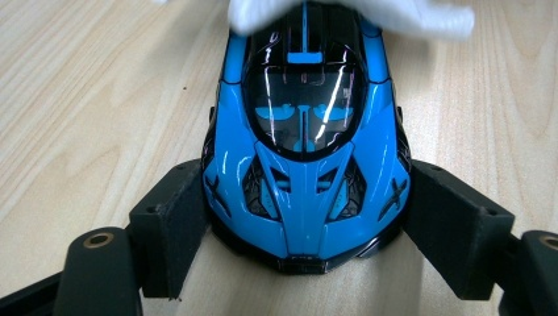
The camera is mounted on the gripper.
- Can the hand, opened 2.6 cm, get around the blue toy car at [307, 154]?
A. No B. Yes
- A. No
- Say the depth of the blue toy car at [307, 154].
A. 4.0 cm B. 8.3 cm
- B. 8.3 cm
